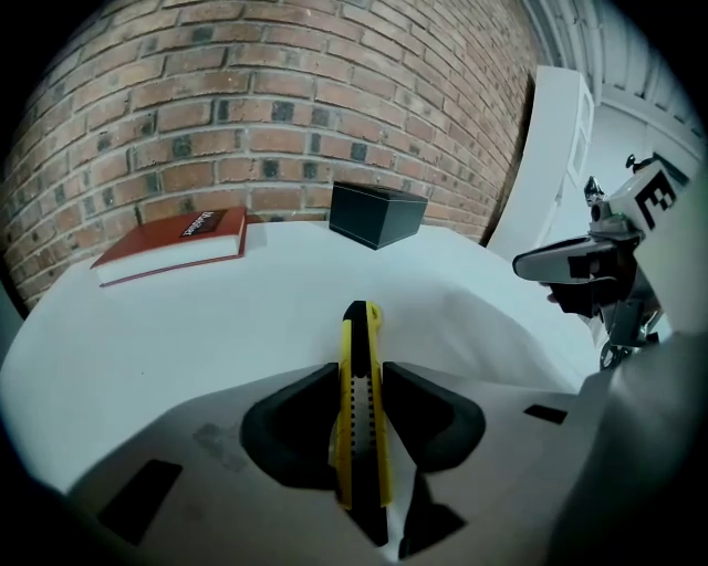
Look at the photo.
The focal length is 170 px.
the surface at column 245, row 286 distance to camera: 16.0 centimeters
the surface at column 304, row 189 depth from viewpoint: 33.0 centimeters
the surface at column 391, row 211 depth value: 25.3 centimeters
